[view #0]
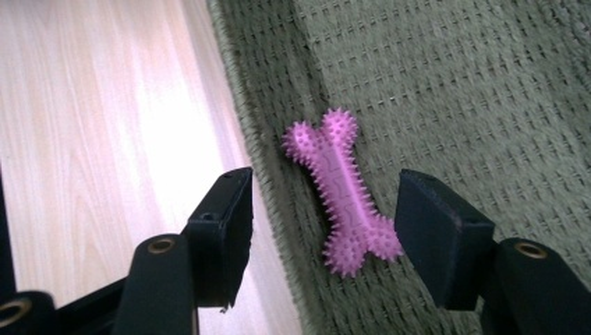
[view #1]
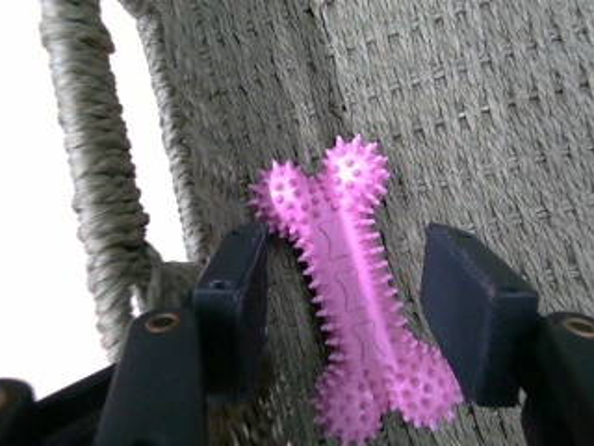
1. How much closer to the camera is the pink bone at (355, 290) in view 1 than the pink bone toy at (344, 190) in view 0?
5.8 cm
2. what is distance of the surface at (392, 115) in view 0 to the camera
around 24.9 cm
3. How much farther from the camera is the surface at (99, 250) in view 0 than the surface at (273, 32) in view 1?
6.3 cm
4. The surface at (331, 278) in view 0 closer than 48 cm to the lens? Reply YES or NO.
YES
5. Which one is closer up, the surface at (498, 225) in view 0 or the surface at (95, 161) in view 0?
the surface at (498, 225) in view 0
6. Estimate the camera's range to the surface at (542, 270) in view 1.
around 17.0 cm
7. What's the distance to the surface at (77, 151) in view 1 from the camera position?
around 7.9 cm
